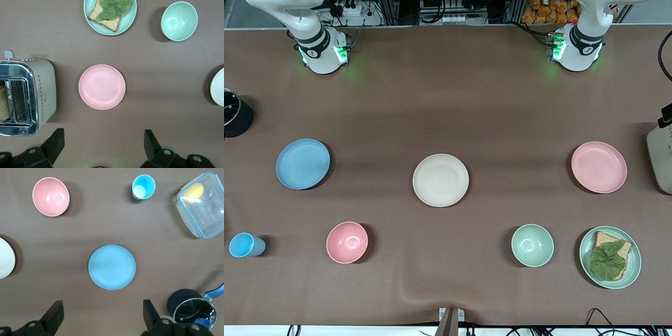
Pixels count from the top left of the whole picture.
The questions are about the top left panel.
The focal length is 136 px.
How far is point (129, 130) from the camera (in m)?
0.648
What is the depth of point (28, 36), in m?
0.541
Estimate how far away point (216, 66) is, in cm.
58.5
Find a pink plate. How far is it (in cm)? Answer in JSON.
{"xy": [101, 87], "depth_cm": 59.6}
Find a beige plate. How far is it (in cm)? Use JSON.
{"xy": [217, 87], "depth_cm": 58.4}
